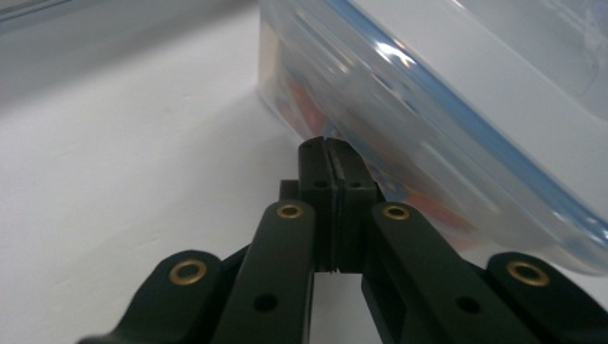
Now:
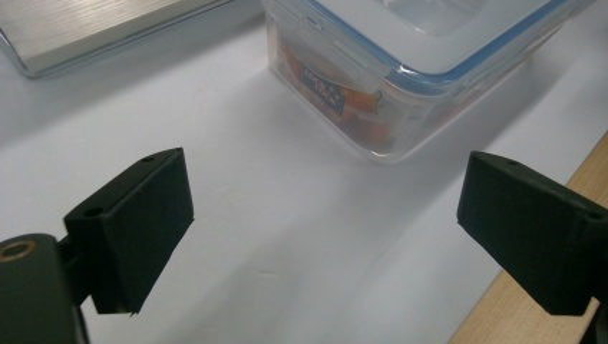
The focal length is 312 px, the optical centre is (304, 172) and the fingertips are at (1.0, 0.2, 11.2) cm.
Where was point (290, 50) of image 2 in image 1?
[305, 92]
